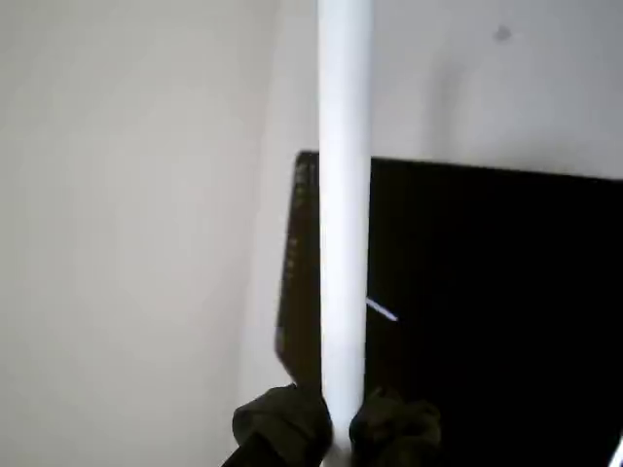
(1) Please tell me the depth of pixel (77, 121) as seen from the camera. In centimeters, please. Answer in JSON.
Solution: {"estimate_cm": 34.8}
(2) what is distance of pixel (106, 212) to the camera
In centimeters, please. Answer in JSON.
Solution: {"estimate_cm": 38.8}
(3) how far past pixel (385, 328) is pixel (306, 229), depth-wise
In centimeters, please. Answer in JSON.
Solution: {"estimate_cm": 10.0}
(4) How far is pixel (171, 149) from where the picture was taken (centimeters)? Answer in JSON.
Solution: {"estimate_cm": 39.5}
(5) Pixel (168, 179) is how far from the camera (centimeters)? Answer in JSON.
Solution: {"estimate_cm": 40.4}
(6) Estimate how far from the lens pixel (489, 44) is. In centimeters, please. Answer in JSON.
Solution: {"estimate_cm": 15.8}
